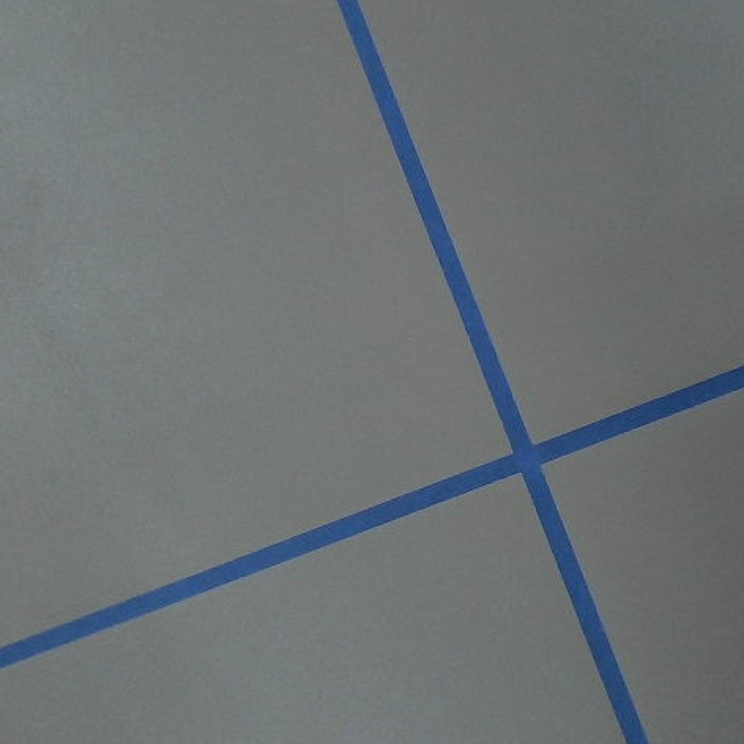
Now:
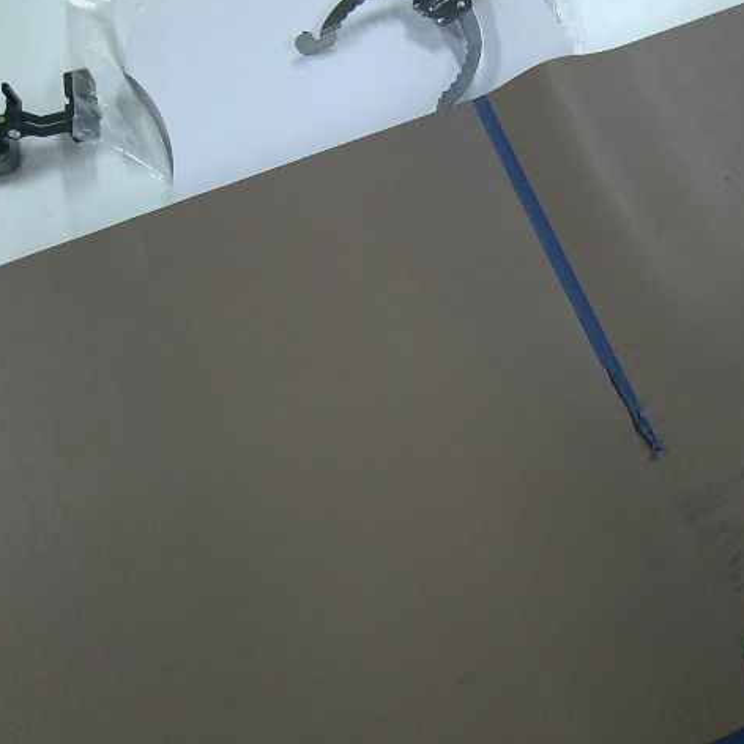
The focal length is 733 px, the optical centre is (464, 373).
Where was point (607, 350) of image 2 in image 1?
out of view
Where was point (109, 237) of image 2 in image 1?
out of view
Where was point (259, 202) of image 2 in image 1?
out of view
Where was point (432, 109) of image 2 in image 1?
out of view
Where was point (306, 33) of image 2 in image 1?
out of view
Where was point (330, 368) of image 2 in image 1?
out of view
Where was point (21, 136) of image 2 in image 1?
out of view
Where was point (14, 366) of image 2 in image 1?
out of view
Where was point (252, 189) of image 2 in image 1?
out of view
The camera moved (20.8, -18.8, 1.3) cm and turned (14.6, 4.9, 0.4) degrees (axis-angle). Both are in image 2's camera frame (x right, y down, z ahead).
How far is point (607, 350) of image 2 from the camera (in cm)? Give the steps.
Same point in image 1: out of view, so can't triangulate
Estimated depth ≈ 42.8 cm
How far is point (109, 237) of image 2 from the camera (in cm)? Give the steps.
Same point in image 1: out of view, so can't triangulate
Estimated depth ≈ 45.0 cm
